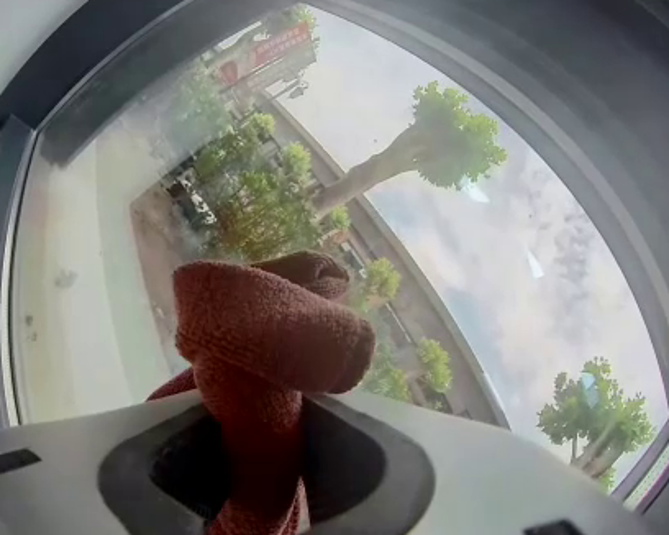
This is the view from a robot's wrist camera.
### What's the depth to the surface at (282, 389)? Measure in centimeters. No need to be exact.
Looks like 7 centimeters.

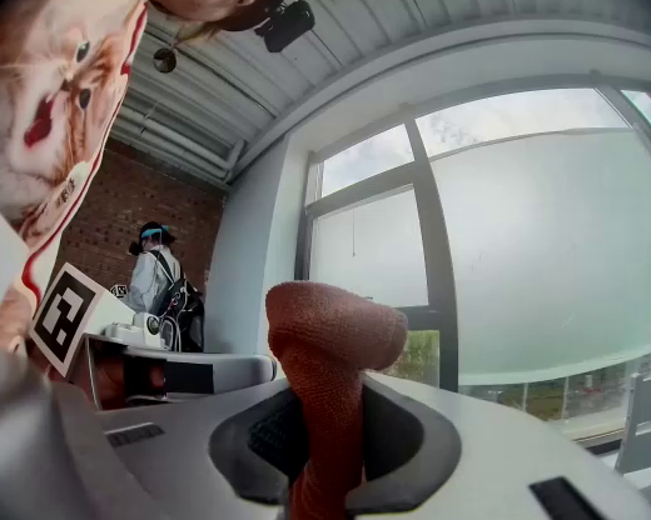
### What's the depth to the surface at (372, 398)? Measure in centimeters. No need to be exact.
Looks like 7 centimeters.

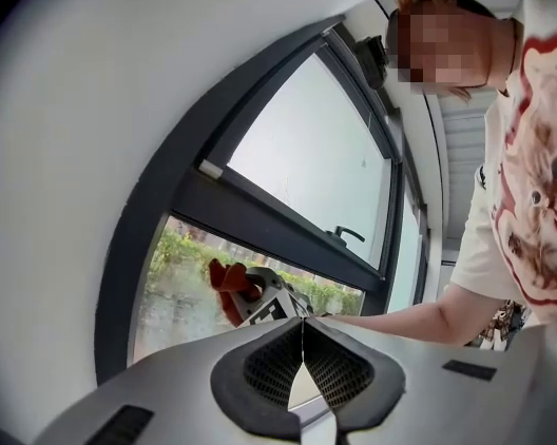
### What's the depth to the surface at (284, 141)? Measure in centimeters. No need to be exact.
Looks like 41 centimeters.

